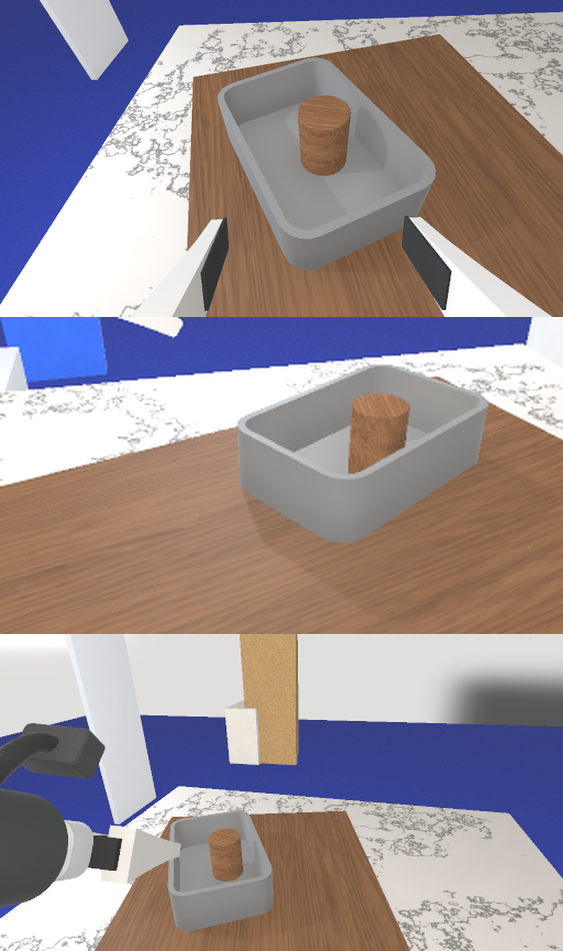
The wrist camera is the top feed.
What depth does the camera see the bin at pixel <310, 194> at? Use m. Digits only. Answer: 0.360
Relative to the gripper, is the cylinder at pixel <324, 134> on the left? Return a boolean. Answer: False
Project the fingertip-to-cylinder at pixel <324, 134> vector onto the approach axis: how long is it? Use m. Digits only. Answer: 0.200
